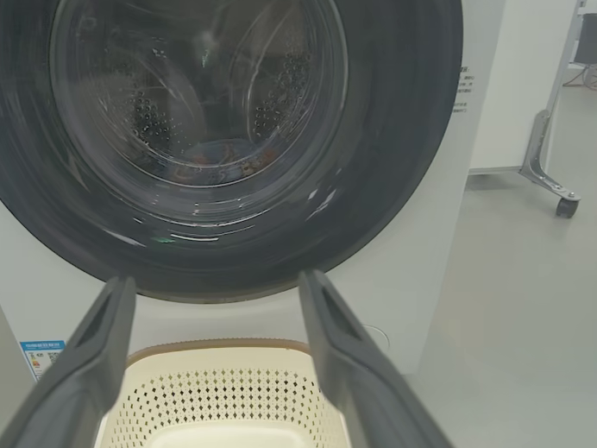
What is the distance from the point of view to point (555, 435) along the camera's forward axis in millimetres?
646

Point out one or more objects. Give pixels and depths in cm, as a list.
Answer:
- clothes (224, 156): 50.9 cm

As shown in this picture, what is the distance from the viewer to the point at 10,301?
1.671ft

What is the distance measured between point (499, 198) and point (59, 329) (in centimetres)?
121.3

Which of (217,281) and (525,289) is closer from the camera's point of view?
(217,281)

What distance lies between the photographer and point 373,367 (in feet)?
0.272

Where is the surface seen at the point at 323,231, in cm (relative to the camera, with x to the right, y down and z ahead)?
(2.7, 0.9, 48.3)

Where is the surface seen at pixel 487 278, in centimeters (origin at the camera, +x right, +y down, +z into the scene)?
(39.1, 11.7, 98.1)

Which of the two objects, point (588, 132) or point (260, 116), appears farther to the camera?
point (588, 132)

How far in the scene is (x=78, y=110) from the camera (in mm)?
432

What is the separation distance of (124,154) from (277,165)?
18.2cm

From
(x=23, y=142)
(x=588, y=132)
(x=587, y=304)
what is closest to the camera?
(x=23, y=142)

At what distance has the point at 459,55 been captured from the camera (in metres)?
0.419

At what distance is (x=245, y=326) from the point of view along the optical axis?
58.1 cm

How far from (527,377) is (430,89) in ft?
1.759

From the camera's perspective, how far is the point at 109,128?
46.0 centimetres

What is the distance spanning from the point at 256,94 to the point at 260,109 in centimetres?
1.7

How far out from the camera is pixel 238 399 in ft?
1.942
